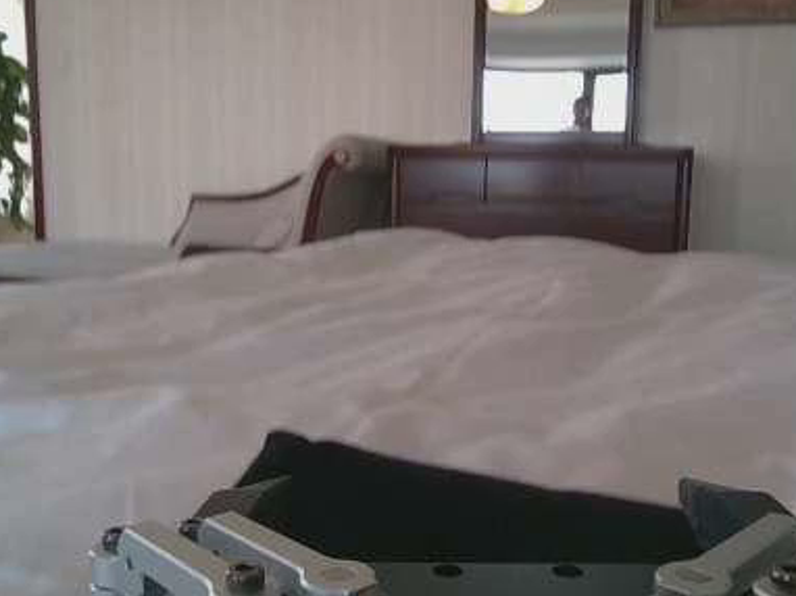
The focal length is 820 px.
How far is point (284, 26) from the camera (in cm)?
380.5
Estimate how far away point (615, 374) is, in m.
0.536
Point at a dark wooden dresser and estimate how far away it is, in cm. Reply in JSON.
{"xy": [622, 196], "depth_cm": 300.7}
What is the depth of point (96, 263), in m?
3.429
